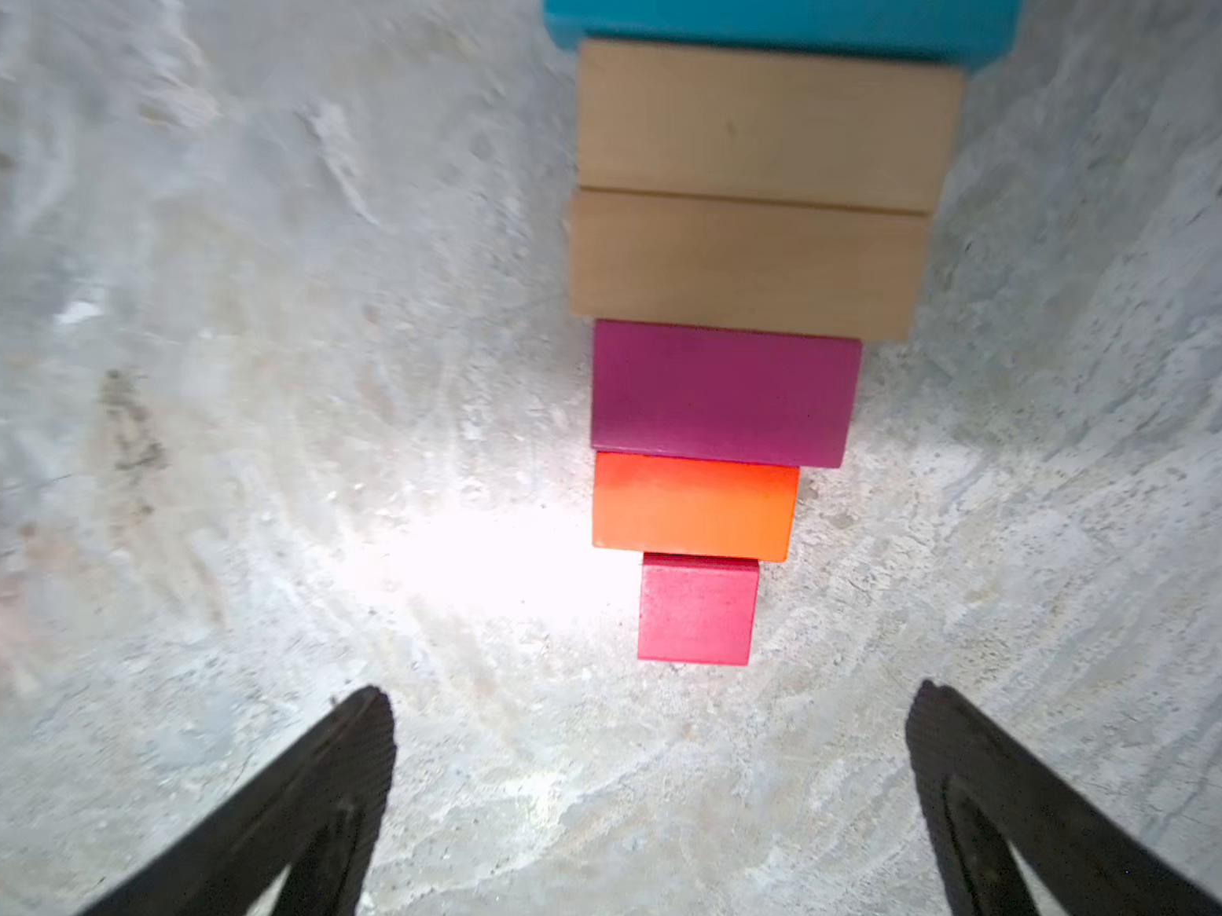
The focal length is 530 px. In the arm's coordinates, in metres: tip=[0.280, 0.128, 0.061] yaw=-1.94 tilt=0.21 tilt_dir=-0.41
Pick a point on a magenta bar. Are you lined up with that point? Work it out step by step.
Magenta bar: pixel (697, 391)
Spot straight below the gripper: (646, 606)
Gap right in the picture: about 0.012 m
Gap up in the picture: about 0.055 m
Picture right, in the arm's axes = (cos(yaw), sin(yaw)) = (cos(-1.94), sin(-1.94)) = (-0.361, -0.933)
Picture up, in the arm's axes = (-sin(yaw), cos(yaw)) = (0.933, -0.361)
Move = gap right * picture right + gap up * picture up = 0.012 * (-0.361, -0.933) + 0.055 * (0.933, -0.361) = (0.047, -0.031) m
Target = tip + move = (0.280, 0.128) + (0.047, -0.031) = (0.327, 0.097) m
Length of the move = sqrt(0.047^2 + (-0.031)^2) = 0.056 m
Lined up (within 0.02 m)? 0.056 >= 0.02, so no
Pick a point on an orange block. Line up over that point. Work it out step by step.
Orange block: pixel (670, 506)
Spot straight below the gripper: (646, 606)
Gap right in the picture: about 0.006 m
Gap up in the picture: about 0.028 m
Picture right, in the arm's axes = (cos(yaw), sin(yaw)) = (cos(-1.94), sin(-1.94)) = (-0.361, -0.933)
Picture up, in the arm's axes = (-sin(yaw), cos(yaw)) = (0.933, -0.361)
Move = gap right * picture right + gap up * picture up = 0.006 * (-0.361, -0.933) + 0.028 * (0.933, -0.361) = (0.024, -0.016) m
Target = tip + move = (0.280, 0.128) + (0.024, -0.016) = (0.304, 0.112) m
Length of the move = sqrt(0.024^2 + (-0.016)^2) = 0.029 m
Lined up before moving (within 0.02 m)? 0.029 >= 0.02, so no
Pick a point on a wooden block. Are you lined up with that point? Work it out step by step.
Wooden block: pixel (697, 119)
Spot straight below the gripper: (646, 606)
Gap right in the picture: about 0.010 m
Gap up in the picture: about 0.108 m
Picture right, in the arm's axes = (cos(yaw), sin(yaw)) = (cos(-1.94), sin(-1.94)) = (-0.361, -0.933)
Picture up, in the arm's axes = (-sin(yaw), cos(yaw)) = (0.933, -0.361)
Move = gap right * picture right + gap up * picture up = 0.010 * (-0.361, -0.933) + 0.108 * (0.933, -0.361) = (0.097, -0.048) m
Target = tip + move = (0.280, 0.128) + (0.097, -0.048) = (0.377, 0.080) m
Length of the move = sqrt(0.097^2 + (-0.048)^2) = 0.108 m
Lined up (within 0.02 m)? 0.108 >= 0.02, so no
